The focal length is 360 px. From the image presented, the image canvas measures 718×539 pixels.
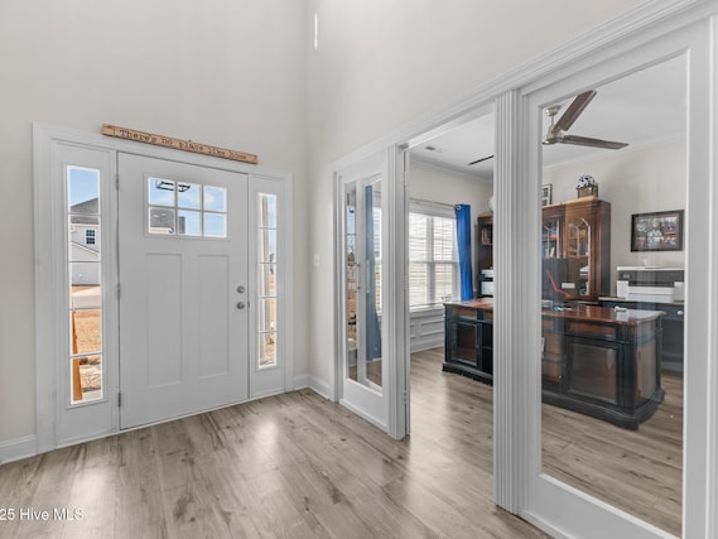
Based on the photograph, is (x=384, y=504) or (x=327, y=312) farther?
(x=327, y=312)

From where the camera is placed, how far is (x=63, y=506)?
196 centimetres

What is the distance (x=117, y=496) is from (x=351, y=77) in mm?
3328

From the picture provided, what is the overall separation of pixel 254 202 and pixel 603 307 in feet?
9.48

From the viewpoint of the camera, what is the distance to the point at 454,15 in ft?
6.81

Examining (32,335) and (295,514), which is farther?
(32,335)

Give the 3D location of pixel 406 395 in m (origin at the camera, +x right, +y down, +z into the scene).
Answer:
(0.36, 0.95, 2.67)

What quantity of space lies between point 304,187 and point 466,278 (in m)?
3.31

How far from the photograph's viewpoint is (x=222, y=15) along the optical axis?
3266 mm

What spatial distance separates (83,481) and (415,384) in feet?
9.21

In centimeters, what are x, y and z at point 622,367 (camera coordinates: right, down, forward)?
(121, 45, 159)

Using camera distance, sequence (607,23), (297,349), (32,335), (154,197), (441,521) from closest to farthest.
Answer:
1. (607,23)
2. (441,521)
3. (32,335)
4. (154,197)
5. (297,349)

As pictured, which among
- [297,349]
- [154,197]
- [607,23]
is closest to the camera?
[607,23]

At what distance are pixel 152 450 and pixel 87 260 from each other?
4.74 ft

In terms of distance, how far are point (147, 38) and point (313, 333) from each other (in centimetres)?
292

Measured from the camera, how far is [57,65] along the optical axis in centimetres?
260

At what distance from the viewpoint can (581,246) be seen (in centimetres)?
168

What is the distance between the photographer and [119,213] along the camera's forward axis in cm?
280

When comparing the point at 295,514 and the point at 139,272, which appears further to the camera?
the point at 139,272

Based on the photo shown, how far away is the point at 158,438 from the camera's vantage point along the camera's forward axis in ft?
8.84

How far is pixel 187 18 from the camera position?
3.11 metres

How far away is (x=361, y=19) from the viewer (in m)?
2.90

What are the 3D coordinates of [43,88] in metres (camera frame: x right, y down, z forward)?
(-2.18, -1.25, 2.55)
